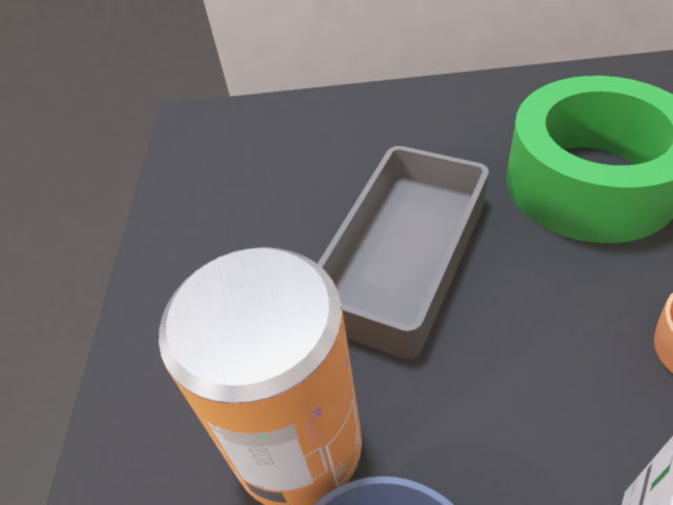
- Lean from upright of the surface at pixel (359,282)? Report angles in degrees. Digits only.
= 90
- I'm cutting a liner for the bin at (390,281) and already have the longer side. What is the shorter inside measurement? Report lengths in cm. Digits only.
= 6
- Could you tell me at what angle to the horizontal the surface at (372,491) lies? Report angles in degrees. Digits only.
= 86
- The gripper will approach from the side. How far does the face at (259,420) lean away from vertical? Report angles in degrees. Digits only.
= 0
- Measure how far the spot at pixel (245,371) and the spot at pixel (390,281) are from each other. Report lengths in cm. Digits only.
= 18
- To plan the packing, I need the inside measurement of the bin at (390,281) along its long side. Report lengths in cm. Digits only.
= 13
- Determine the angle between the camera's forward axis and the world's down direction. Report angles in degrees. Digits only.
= 41
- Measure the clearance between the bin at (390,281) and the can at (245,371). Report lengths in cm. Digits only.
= 4
